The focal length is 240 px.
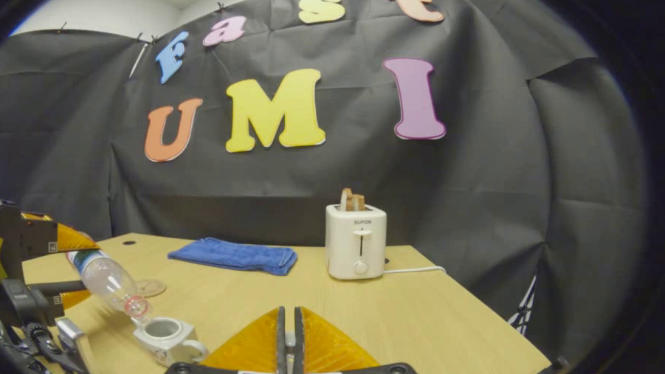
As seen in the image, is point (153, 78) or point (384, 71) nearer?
point (384, 71)

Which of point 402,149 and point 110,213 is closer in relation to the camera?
point 402,149

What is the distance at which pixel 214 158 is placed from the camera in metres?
0.777

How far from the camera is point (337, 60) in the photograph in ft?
2.356

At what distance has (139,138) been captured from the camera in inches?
32.89

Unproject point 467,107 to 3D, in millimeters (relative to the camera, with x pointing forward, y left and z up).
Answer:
(609, -429, 284)

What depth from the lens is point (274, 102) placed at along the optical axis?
755mm

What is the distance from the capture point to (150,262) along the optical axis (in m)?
0.474

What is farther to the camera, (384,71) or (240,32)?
(240,32)

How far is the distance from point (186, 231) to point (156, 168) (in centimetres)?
35.0

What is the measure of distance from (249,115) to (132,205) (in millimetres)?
757

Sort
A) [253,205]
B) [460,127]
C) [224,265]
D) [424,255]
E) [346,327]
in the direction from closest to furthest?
1. [346,327]
2. [224,265]
3. [460,127]
4. [424,255]
5. [253,205]

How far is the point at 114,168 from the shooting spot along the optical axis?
819mm

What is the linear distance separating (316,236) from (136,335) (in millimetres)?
615

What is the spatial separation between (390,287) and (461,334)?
20.9 cm

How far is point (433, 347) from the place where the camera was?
21.8cm

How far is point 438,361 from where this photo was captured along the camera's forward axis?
18.4 centimetres

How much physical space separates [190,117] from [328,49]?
0.635m

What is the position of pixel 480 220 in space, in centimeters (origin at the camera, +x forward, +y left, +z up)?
(61.5, -46.2, -10.4)

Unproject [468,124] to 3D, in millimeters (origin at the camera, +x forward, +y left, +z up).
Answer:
(612, -421, 221)

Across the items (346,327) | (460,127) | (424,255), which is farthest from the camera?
(424,255)

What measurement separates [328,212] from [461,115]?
1.717 feet

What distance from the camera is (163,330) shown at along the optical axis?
0.161 meters
